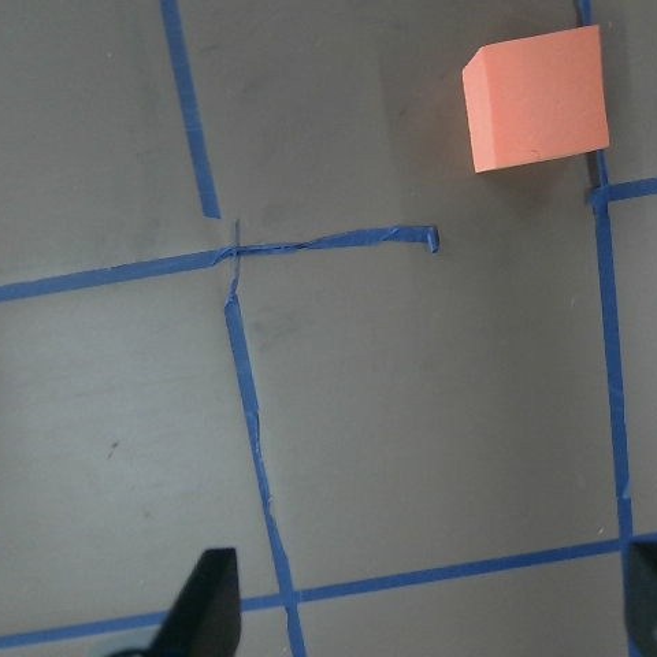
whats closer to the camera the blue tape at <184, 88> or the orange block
orange block
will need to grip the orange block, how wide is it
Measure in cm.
7.5
